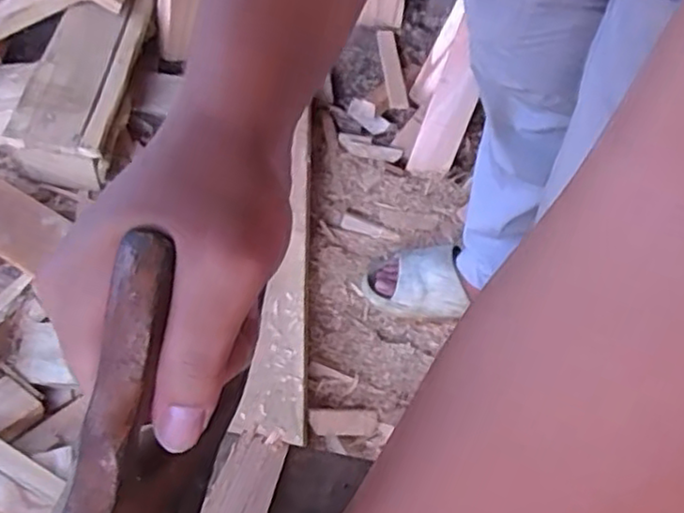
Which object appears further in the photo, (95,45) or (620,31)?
(95,45)

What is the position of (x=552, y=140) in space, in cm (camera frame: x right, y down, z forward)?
(24.7, -13.5, 81.4)

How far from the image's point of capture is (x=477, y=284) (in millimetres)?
1097

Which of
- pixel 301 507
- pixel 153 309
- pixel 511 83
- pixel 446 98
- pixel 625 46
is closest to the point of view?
pixel 153 309

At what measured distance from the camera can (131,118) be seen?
51.25 inches

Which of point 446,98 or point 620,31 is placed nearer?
point 620,31

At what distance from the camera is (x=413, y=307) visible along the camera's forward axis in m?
1.131

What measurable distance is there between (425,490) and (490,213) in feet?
2.678

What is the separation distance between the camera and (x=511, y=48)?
2.321 feet

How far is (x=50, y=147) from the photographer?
1.161 meters

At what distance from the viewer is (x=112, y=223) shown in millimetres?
221

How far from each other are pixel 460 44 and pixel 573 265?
3.632 feet

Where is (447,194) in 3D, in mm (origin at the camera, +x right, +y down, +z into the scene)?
(196, -113, 1278)

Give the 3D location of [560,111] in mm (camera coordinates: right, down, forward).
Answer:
(238, -156, 755)

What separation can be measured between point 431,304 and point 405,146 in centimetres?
34.1

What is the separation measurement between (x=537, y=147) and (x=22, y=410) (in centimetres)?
78.7

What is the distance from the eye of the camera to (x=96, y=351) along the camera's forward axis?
223mm

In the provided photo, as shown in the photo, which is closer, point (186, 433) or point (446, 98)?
point (186, 433)

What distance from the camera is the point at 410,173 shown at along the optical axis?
1302mm

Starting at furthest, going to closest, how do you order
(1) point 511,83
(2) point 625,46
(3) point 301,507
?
(1) point 511,83 → (2) point 625,46 → (3) point 301,507

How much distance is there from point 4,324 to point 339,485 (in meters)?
0.871

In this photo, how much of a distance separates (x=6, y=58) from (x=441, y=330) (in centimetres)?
106.2

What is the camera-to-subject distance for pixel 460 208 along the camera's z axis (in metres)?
1.264
